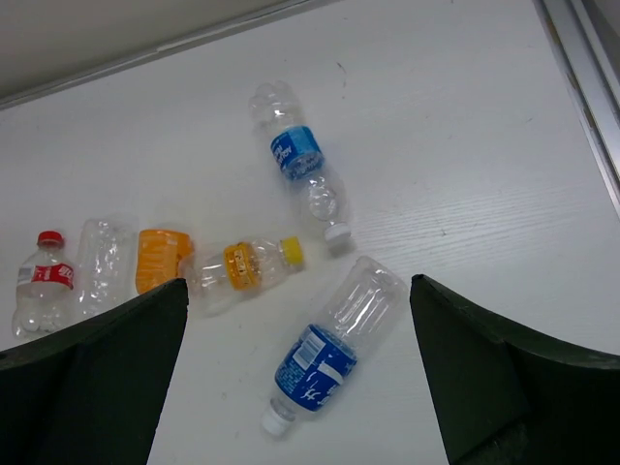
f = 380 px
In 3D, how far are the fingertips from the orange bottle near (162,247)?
approx. 36.5 cm
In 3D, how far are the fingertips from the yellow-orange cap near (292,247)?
approx. 29.8 cm
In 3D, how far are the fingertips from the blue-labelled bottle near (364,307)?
approx. 25.4 cm
